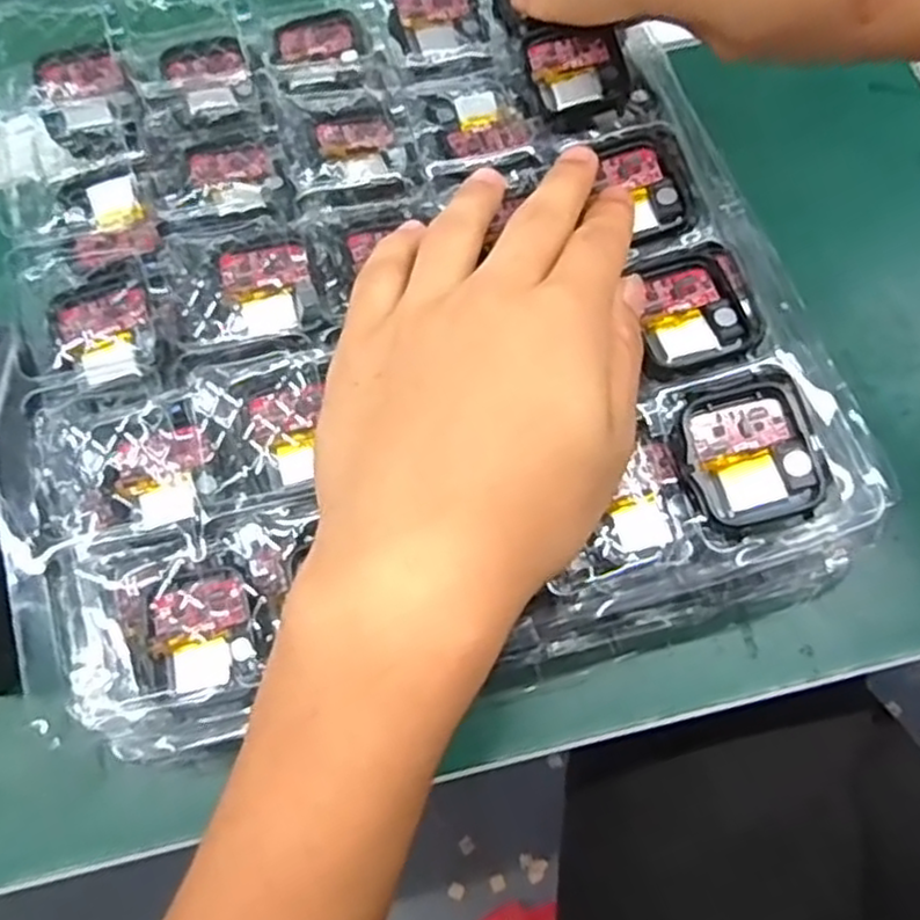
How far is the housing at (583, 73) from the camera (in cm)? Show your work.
Opposite edges: (528, 80), (630, 80)
Physical size ≈ 3.9 cm
Size in pixels = 630 − 528 = 102 px
Focal length ≈ 810 px
Distance from the camera = focal length × physical size / size in pixels = 810 × 3.9 / 102 = 31.0 cm
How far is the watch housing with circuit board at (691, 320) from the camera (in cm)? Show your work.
Opposite edges: (646, 351), (760, 319)
Physical size ≈ 4.1 cm
Size in pixels = √((760 − 646)² + (351 − 319)²) = 118 px
Distance from the camera = focal length × physical size / size in pixels = 810 × 4.1 / 118 = 28.1 cm
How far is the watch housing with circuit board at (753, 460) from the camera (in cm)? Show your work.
Opposite edges: (729, 377), (772, 523)
Physical size ≈ 4.8 cm
Size in pixels = √((772 − 729)² + (523 − 377)²) = 152 px
Distance from the camera = focal length × physical size / size in pixels = 810 × 4.8 / 152 = 25.6 cm
